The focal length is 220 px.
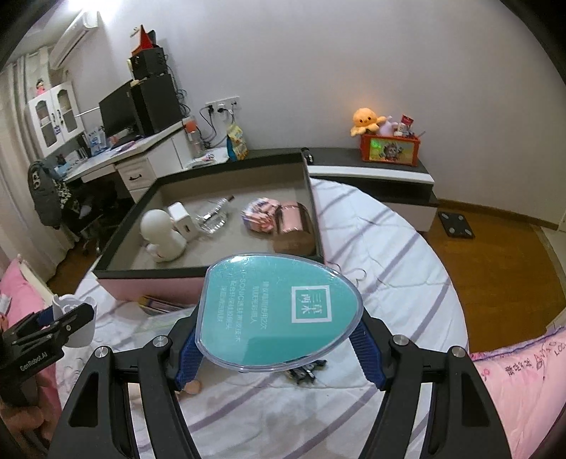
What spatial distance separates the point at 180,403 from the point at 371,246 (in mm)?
265

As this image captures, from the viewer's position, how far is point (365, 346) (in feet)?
0.258

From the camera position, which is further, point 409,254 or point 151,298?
point 409,254

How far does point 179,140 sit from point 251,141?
484mm

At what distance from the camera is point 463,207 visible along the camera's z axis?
4.221ft

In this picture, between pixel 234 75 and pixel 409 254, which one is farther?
pixel 234 75

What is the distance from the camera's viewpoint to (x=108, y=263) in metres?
0.227

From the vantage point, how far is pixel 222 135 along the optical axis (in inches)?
54.01

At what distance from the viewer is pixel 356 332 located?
0.090m

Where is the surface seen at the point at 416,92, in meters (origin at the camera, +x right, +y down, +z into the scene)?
(0.789, -0.824, 0.928)

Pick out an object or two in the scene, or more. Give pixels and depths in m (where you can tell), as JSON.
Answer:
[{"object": "copper-coloured tin", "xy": [295, 226], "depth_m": 0.225}, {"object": "clear bottle", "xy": [214, 216]}, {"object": "striped packet", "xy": [260, 214], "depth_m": 0.281}, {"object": "white box", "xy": [182, 219], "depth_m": 0.272}, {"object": "teal egg-shaped packaged case", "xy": [279, 311], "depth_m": 0.083}]

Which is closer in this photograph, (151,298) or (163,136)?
(151,298)

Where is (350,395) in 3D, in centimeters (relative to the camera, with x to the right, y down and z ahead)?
(5.5, 13.1, 13.1)

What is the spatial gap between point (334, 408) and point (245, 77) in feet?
4.824

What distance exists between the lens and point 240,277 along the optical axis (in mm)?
94

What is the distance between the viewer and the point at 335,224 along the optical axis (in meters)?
0.284

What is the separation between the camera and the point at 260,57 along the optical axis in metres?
0.993

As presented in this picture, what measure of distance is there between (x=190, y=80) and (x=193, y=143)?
0.464 m
